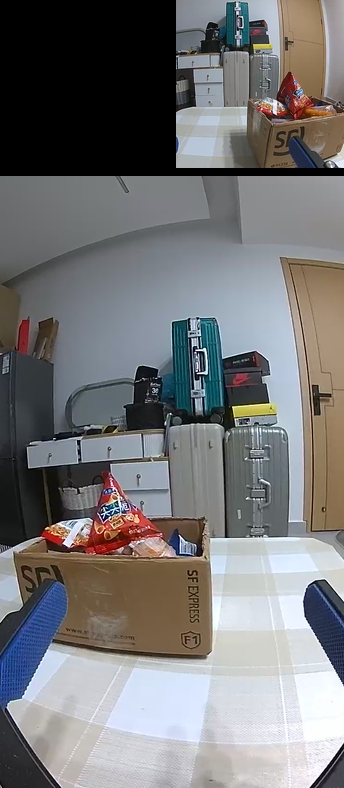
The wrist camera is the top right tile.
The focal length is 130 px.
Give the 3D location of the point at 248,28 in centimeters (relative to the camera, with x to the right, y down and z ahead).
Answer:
(-13.8, -77.8, 174.8)

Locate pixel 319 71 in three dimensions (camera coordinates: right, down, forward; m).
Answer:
(1.364, -0.298, 2.805)

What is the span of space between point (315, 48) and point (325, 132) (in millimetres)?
2878

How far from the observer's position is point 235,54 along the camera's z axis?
1.679 m

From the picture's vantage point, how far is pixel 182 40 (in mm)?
2045

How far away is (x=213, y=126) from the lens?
368 mm

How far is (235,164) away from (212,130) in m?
0.160

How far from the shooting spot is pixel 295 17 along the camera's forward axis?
8.187ft

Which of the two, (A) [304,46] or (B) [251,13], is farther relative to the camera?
(A) [304,46]

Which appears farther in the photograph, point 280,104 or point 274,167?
point 280,104

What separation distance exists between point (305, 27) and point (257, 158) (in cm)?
289.9

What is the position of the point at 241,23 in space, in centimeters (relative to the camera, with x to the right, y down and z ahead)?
(-22.4, -84.1, 166.8)

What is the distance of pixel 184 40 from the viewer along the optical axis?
80.92 inches

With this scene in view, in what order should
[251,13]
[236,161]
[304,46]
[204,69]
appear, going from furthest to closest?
1. [304,46]
2. [251,13]
3. [204,69]
4. [236,161]

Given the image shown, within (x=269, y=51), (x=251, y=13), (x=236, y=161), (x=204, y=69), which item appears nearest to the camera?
(x=236, y=161)

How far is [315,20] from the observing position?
2.626 meters

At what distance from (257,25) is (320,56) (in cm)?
167.2

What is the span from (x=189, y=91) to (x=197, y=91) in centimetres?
22.9

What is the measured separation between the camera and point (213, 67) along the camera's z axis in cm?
168.4

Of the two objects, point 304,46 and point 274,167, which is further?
point 304,46

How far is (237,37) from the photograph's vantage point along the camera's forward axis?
1.692m

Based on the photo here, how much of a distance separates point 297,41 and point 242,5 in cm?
138.5

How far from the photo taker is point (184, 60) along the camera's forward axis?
1.580 meters
